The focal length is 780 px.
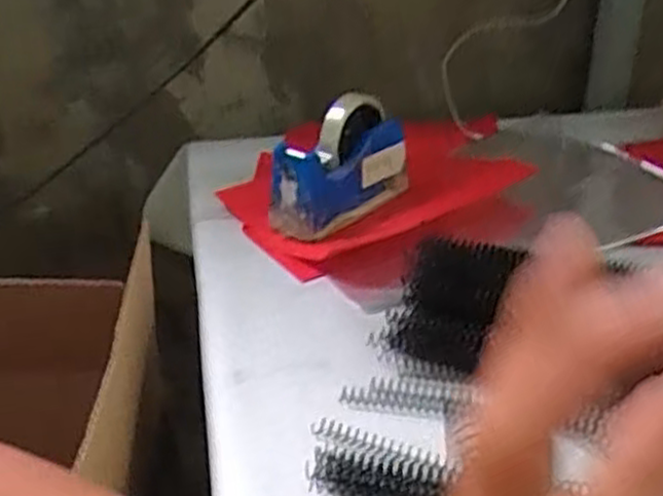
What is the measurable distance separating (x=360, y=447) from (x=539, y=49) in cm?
76.9

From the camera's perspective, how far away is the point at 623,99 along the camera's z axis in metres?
1.15

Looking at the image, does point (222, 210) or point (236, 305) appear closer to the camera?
point (236, 305)

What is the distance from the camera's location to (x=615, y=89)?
44.61 inches

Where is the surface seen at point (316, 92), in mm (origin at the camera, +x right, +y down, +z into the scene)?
(-21, -213, 1088)

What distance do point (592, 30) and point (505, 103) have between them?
153mm

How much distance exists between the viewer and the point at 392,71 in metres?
1.14

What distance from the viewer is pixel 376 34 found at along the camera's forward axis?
110.8 cm

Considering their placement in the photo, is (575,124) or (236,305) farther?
(575,124)

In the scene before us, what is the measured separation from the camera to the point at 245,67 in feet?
3.41

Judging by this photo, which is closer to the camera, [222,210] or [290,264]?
[290,264]

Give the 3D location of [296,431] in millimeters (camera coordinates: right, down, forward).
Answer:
(-23, 122, 514)

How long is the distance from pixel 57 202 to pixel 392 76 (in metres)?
0.50

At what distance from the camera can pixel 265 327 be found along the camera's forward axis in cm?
62.9

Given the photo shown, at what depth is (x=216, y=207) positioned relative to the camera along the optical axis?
2.657 feet

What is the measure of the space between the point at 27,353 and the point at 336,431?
353mm

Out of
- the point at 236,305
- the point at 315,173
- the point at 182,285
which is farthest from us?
the point at 182,285

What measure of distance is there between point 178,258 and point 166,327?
0.10 m

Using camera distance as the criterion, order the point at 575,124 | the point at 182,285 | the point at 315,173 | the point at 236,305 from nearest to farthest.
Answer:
the point at 236,305, the point at 315,173, the point at 575,124, the point at 182,285

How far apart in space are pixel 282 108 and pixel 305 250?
370 mm

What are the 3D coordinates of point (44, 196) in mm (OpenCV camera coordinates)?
(-377, -67, 1031)

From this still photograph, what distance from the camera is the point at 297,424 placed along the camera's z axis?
0.52 m

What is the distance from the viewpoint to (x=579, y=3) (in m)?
1.07
